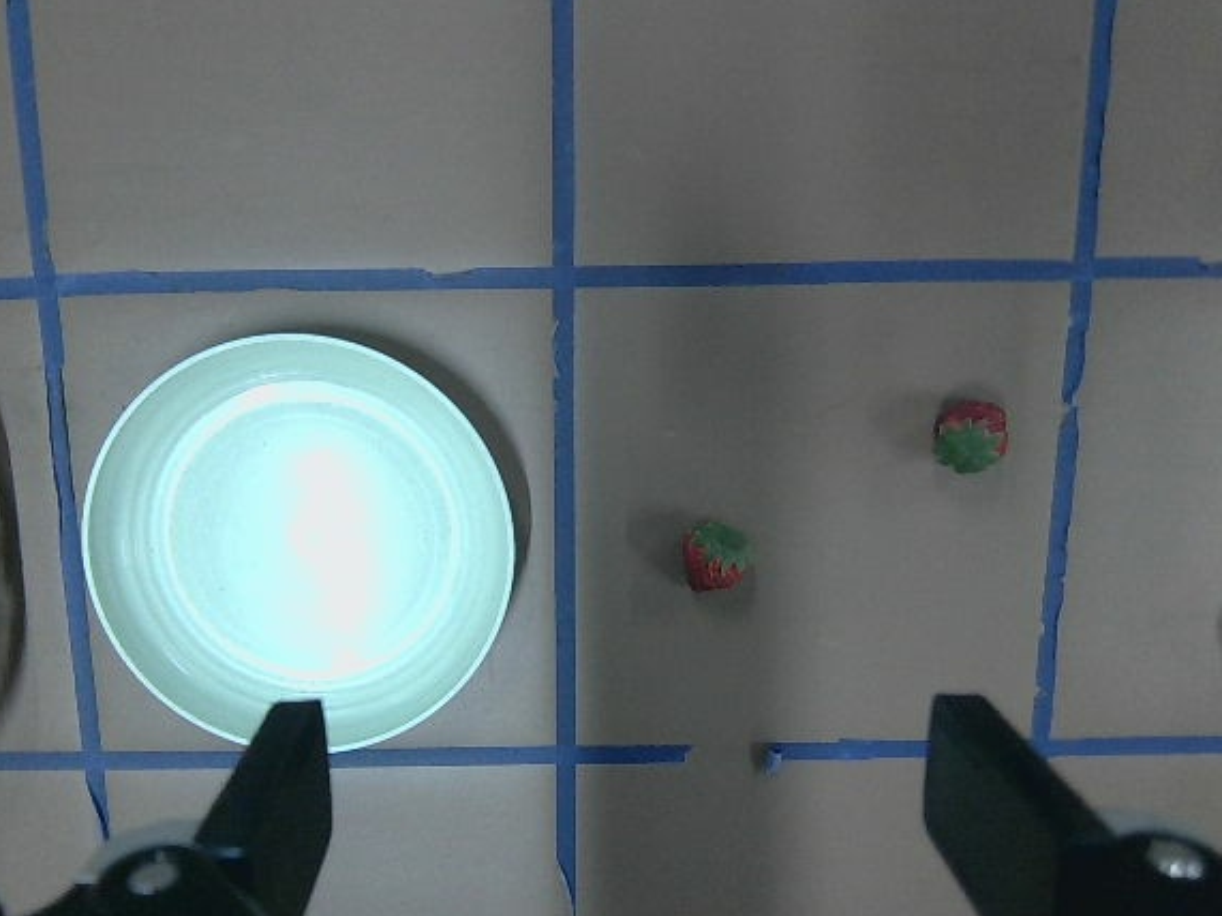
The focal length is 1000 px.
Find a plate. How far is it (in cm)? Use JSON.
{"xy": [296, 525], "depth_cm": 47.3}
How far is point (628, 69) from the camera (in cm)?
44.1
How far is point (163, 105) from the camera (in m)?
0.444
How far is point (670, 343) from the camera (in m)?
0.464
